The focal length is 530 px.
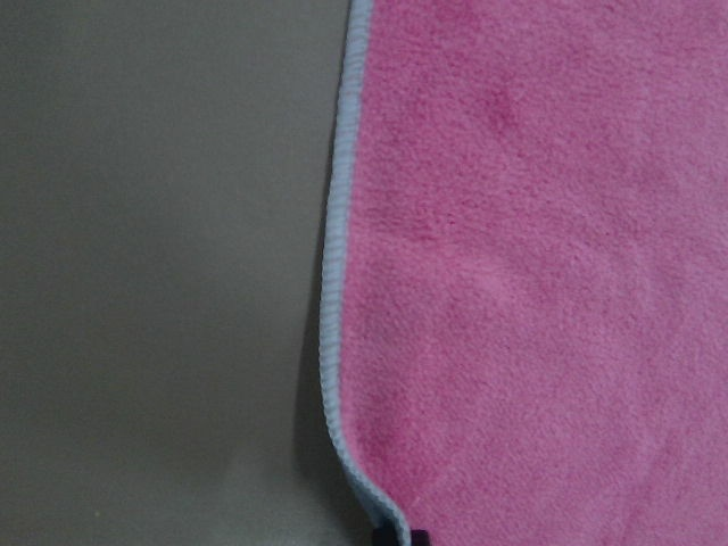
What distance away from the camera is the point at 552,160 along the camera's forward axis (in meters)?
0.174

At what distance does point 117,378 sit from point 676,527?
205mm

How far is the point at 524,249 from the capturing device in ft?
0.567

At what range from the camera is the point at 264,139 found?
5.92 inches

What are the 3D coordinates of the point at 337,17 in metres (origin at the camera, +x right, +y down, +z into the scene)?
(-0.008, -0.076, 0.155)

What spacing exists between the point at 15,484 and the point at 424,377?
0.115 meters

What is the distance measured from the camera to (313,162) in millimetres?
155

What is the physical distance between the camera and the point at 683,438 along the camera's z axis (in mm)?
196

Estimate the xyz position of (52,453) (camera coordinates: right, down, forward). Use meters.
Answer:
(-0.082, 0.047, 0.139)

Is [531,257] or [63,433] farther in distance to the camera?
[531,257]

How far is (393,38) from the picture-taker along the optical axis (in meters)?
0.158

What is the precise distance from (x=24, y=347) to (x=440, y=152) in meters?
0.128

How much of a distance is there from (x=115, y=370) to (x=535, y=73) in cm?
15.5

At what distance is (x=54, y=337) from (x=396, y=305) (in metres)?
0.094

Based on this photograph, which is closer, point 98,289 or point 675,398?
point 98,289

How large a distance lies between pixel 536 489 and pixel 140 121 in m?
0.168

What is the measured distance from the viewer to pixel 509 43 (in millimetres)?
168

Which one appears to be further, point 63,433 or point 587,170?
point 587,170

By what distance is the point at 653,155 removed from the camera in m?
0.186

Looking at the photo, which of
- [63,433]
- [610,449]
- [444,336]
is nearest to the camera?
[63,433]

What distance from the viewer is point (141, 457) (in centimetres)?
14.5

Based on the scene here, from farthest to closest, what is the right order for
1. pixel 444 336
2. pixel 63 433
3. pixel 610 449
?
pixel 610 449, pixel 444 336, pixel 63 433

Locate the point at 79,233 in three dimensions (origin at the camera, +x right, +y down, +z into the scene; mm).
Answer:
(-75, -11, 138)
